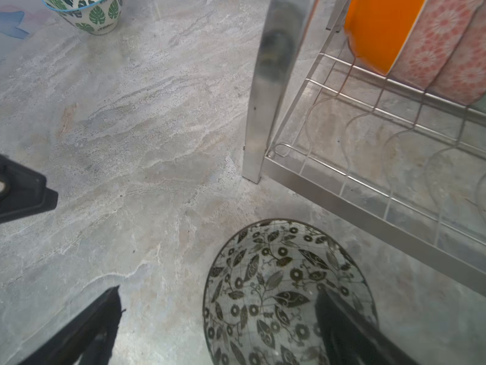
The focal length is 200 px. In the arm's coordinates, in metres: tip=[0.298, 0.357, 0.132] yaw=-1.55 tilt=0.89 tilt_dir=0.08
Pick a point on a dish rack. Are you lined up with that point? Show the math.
Dish rack: pixel (414, 165)
Where the gripper would land if lowered vertically: (225, 290)
Error right in the image ≈ 0.213 m
Error up in the image ≈ 0.114 m
Image right, in the arm's axes = (cos(yaw), sin(yaw)) = (cos(-1.55), sin(-1.55)) = (0.021, -1.000)
Image up, in the arm's axes = (-sin(yaw), cos(yaw)) = (1.000, 0.021)
Move = error right · image right + error up · image up = 0.213 · (0.021, -1.000) + 0.114 · (1.000, 0.021) = (0.118, -0.211) m
Target = tip + move = (0.298, 0.357) + (0.118, -0.211) = (0.416, 0.146) m
Distance to move = √(0.118² + (-0.211)²) = 0.242 m
Lined up (within 0.02 m)? 0.242 ≥ 0.02, so no
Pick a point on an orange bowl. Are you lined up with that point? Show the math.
Orange bowl: pixel (379, 23)
Where the gripper would land if lowered vertically: (225, 290)
Error right in the image ≈ 0.146 m
Error up in the image ≈ 0.201 m
Image right, in the arm's axes = (cos(yaw), sin(yaw)) = (cos(-1.55), sin(-1.55)) = (0.021, -1.000)
Image up, in the arm's axes = (-sin(yaw), cos(yaw)) = (1.000, 0.021)
Move = error right · image right + error up · image up = 0.146 · (0.021, -1.000) + 0.201 · (1.000, 0.021) = (0.204, -0.142) m
Target = tip + move = (0.298, 0.357) + (0.204, -0.142) = (0.502, 0.215) m
Distance to move = √(0.204² + (-0.142)²) = 0.249 m
Lined up (within 0.02 m)? 0.249 ≥ 0.02, so no
